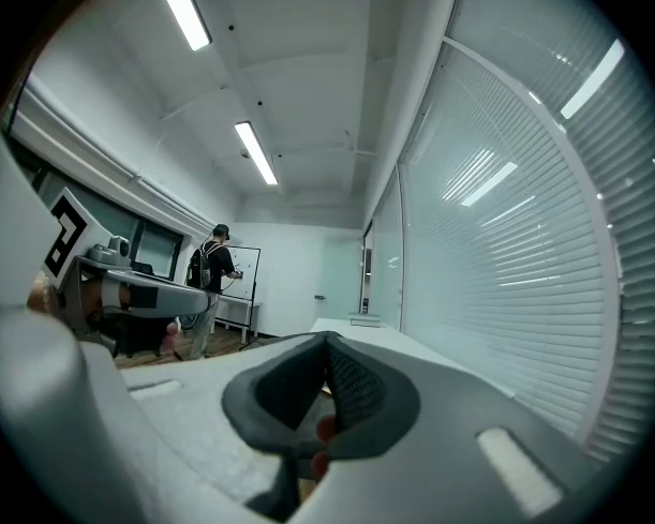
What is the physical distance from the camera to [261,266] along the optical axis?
3.418m

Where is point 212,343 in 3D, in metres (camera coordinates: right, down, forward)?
(-1.897, 1.363, 2.205)

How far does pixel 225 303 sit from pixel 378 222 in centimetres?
329.5

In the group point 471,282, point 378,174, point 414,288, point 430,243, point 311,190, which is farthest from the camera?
point 311,190

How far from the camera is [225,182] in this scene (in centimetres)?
310.7

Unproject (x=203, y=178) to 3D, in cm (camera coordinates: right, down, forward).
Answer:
(-241.4, -160.6, 246.2)

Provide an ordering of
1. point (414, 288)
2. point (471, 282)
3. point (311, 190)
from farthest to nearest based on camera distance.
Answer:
point (311, 190)
point (414, 288)
point (471, 282)

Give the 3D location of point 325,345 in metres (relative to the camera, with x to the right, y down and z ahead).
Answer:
(-0.001, 0.057, 0.104)

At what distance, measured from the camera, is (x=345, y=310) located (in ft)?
10.263

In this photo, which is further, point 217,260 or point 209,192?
point 209,192

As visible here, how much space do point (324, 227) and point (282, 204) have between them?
122.0cm

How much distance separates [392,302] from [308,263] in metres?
2.300

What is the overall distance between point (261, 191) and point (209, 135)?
176.5 cm

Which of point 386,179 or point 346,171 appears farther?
point 346,171

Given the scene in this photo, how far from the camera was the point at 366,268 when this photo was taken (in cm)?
321.5

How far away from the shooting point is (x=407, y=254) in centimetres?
111.6

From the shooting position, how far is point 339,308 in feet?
10.315

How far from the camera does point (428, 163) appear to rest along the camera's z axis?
0.827 meters

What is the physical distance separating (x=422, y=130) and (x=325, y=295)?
2939mm

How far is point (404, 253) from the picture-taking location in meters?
1.169

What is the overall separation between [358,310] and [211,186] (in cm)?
392.5

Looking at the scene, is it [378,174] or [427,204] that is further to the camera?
[378,174]

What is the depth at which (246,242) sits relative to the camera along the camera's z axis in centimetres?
355.5
